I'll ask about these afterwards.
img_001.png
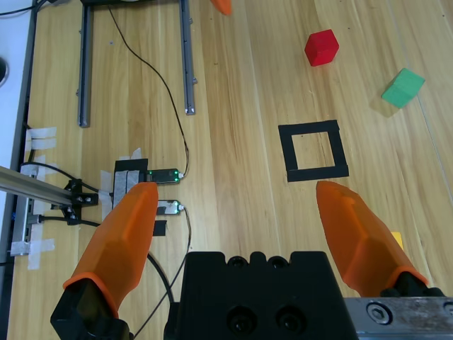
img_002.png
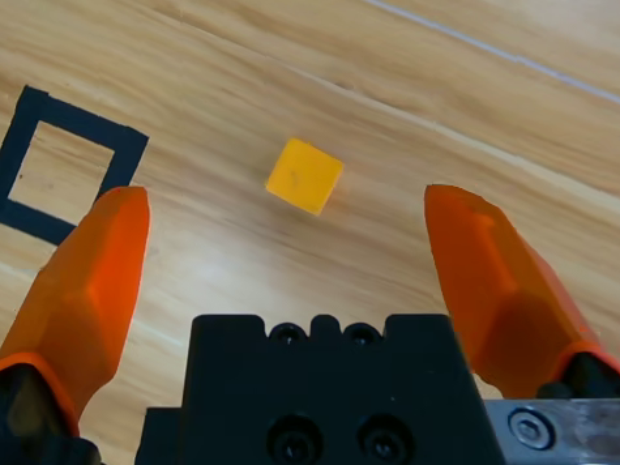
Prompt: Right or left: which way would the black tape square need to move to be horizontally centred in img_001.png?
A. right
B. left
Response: B. left

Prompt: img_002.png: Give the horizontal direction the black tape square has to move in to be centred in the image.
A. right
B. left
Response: A. right

